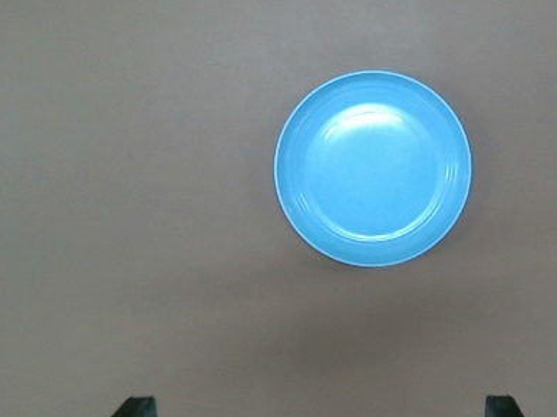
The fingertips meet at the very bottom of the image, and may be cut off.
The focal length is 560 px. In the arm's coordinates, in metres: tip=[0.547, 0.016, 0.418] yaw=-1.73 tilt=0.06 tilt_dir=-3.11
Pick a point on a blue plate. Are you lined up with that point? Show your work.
Blue plate: at (373, 152)
Going straight down, the gripper lands at: (342, 197)
Offset right in the image ≈ 0.032 m
Offset up in the image ≈ 0.046 m
Image right, in the arm's axes = (cos(yaw), sin(yaw)) = (cos(-1.73), sin(-1.73)) = (-0.159, -0.987)
Image up, in the arm's axes = (-sin(yaw), cos(yaw)) = (0.987, -0.159)
Move = offset right * image right + offset up * image up = 0.032 * (-0.159, -0.987) + 0.046 * (0.987, -0.159) = (0.040, -0.039) m
Goal = tip + move = (0.547, 0.016) + (0.040, -0.039) = (0.587, -0.023) m
Length of the move = sqrt(0.040^2 + (-0.039)^2) = 0.056 m
Lined up (within 0.02 m)? 0.056 >= 0.02, so no
